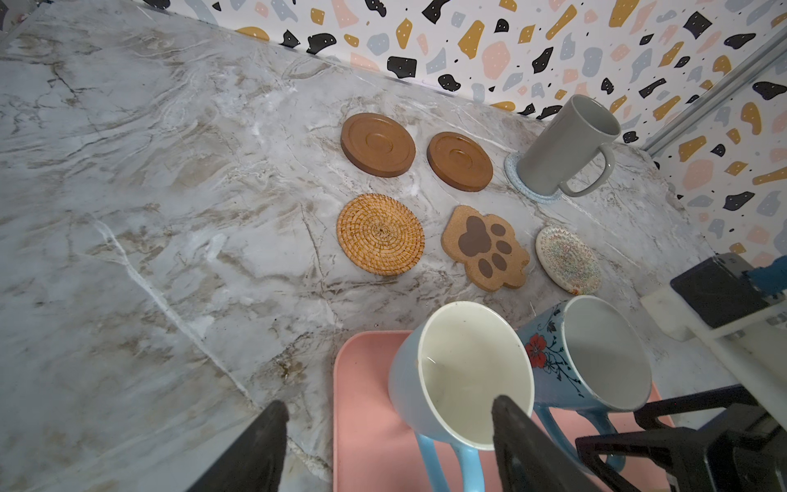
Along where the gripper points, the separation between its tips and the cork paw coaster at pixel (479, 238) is twenty-seven centimetres.
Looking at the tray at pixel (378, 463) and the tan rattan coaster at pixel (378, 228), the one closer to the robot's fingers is the tray.
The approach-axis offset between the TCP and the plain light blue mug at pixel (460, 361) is eleven centimetres.
